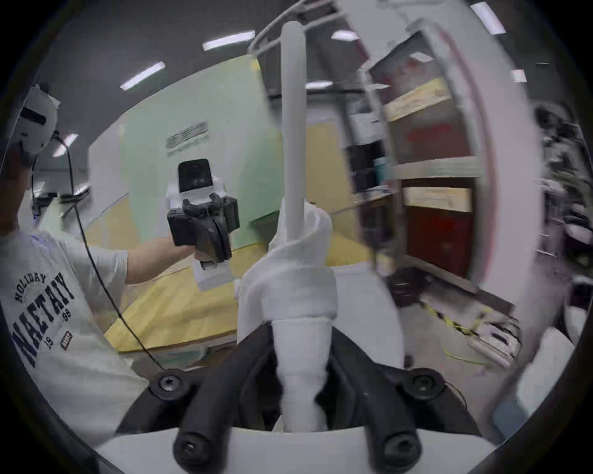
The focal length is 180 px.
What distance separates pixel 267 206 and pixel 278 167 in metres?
0.267

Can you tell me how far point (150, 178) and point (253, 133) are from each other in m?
0.778

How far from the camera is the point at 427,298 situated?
3.321 feet

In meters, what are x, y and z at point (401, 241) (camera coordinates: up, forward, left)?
(-0.028, 1.164, -0.780)

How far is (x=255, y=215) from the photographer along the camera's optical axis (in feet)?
3.581

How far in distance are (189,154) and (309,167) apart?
82.4cm

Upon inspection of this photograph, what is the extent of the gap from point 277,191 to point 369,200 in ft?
2.657

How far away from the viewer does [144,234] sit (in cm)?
93.3

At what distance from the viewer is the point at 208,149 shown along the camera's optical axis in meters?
0.953

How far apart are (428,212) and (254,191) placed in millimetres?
1084

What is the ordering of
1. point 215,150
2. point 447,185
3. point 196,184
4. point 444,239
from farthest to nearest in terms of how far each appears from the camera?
point 215,150
point 444,239
point 447,185
point 196,184

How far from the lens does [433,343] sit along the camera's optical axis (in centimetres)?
69.6

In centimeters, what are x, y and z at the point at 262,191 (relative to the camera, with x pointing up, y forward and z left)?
(29.3, 107.5, 21.2)

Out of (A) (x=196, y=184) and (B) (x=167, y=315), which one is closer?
(A) (x=196, y=184)

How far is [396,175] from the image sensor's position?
992mm

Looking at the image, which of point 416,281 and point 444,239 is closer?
point 444,239

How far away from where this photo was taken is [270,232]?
0.798 metres

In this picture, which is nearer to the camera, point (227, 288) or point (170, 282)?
point (227, 288)

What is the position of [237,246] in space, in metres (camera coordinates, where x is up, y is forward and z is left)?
(-0.059, 1.097, 0.384)

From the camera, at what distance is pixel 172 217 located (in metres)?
0.169

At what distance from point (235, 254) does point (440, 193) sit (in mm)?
1231

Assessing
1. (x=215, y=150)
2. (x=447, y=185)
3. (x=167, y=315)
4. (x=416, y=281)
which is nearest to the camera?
(x=167, y=315)

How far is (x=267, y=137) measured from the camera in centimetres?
101.7
